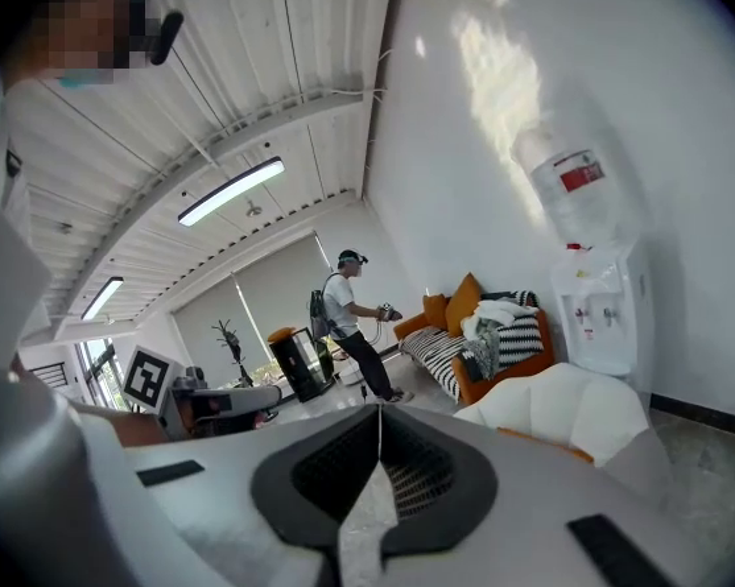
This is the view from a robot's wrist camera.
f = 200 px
Input: Which is nearer to us in this shot, the spot at pixel (287, 350) or the spot at pixel (510, 310)?
Output: The spot at pixel (510, 310).
Input: Report the depth value at the spot at pixel (222, 351). No need to be exact.
Output: 319 cm.
Input: Judge whether the spot at pixel (356, 240) lies more than 800 cm away from the camera. (yes/no)
Output: No.
Input: I want to know how far the spot at pixel (370, 252) is from the spot at pixel (287, 350). No need to be exact.
Output: 202 cm.
Input: From this vantage point, how far off is the spot at pixel (316, 207)? No need to be exact.
Output: 324 cm.
Input: Is the spot at pixel (370, 252) more distant from the camera than 630 cm? (yes/no)
Output: No.
Input: Tell me the distance between the spot at pixel (356, 240) and the spot at pixel (302, 313). No need to be exact.
Output: 152 cm.
Input: Work out how far the spot at pixel (316, 207) is from the spot at pixel (510, 310). No need to be exact.
Output: 322 cm.
